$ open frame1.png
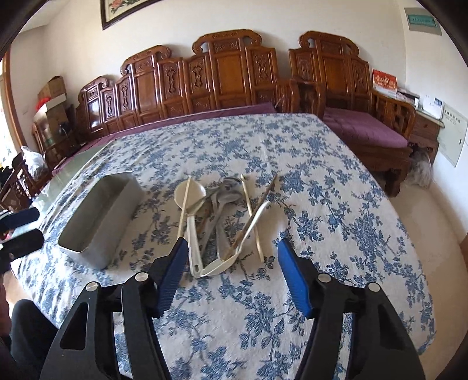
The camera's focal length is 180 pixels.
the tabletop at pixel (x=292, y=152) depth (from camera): 42 centimetres
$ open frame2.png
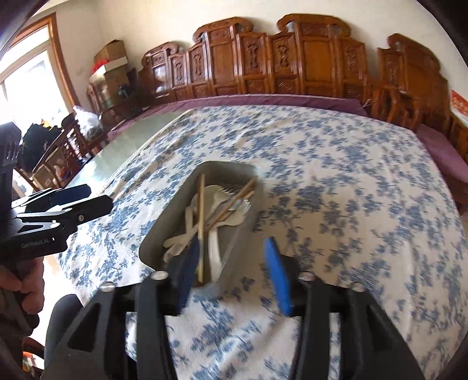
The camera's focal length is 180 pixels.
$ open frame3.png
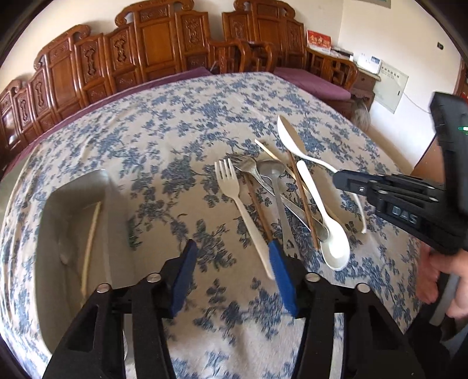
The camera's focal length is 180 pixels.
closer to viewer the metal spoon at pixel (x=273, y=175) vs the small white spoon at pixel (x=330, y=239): the small white spoon
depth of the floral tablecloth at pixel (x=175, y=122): 32 centimetres
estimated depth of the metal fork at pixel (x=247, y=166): 24 centimetres
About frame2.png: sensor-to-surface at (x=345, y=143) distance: 38 centimetres
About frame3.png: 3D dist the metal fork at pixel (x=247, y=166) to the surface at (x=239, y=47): 66 centimetres
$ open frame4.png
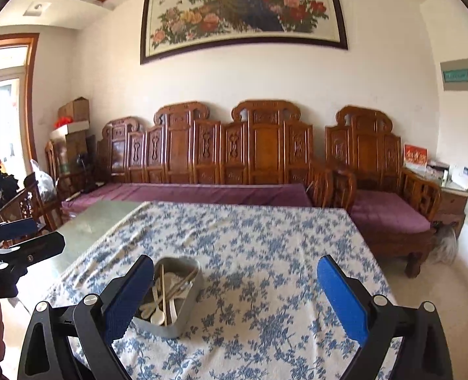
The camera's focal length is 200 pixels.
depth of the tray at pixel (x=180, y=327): 32 centimetres
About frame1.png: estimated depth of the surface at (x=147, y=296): 6 centimetres
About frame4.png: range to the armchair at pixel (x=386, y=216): 88 centimetres
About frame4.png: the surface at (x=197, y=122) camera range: 155 centimetres
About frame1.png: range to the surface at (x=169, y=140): 58 centimetres
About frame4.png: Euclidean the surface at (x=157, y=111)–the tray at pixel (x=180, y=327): 170 centimetres
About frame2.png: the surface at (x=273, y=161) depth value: 37 centimetres
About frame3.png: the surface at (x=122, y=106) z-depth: 40 centimetres
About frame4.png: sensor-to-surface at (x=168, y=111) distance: 158 centimetres
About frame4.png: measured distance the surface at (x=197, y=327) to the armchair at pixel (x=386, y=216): 108 centimetres
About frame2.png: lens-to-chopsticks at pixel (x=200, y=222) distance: 26 centimetres
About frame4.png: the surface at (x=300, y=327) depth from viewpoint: 33 centimetres
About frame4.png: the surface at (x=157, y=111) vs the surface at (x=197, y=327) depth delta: 125 centimetres
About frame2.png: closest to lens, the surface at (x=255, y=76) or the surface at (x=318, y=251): the surface at (x=318, y=251)
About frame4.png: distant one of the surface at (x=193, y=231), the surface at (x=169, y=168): the surface at (x=169, y=168)
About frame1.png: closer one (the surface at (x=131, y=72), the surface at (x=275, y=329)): the surface at (x=275, y=329)
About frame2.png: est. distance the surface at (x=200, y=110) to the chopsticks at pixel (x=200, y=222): 62 centimetres
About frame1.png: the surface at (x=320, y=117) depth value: 72 centimetres
